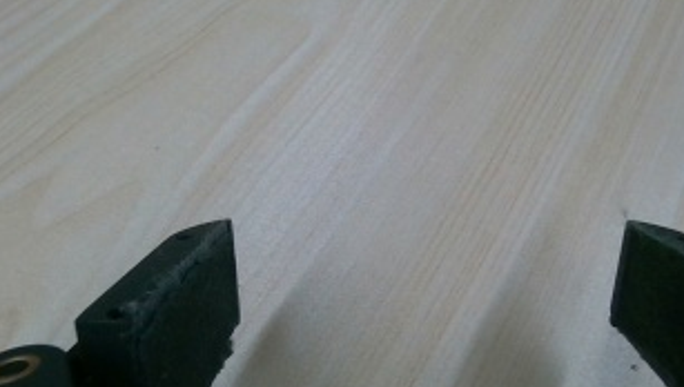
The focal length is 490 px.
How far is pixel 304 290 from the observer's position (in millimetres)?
121

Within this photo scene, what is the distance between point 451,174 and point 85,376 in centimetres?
10.0

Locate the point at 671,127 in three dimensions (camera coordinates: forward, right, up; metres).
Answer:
(0.142, 0.102, 0.021)

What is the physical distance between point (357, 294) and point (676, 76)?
12.9cm

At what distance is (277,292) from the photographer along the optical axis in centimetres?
12.1

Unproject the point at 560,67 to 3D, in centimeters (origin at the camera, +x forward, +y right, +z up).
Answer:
(15.4, 7.1, 4.1)

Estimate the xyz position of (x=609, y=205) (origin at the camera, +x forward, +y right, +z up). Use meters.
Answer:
(0.130, 0.075, -0.003)

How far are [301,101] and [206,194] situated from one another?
0.131ft

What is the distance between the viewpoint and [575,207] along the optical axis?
130 millimetres

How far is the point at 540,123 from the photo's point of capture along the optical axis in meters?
0.144

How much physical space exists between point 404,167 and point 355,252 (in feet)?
0.096

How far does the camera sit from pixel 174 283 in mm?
74

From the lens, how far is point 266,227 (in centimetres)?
12.9

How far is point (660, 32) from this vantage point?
0.162 m

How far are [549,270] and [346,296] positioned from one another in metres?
0.053

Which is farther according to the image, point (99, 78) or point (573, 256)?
point (99, 78)

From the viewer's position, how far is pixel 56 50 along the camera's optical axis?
16.0 centimetres

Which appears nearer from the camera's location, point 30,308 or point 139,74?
point 30,308

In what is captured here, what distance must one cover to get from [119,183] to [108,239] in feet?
0.054

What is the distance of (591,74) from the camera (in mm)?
153

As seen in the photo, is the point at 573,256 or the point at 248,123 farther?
the point at 248,123
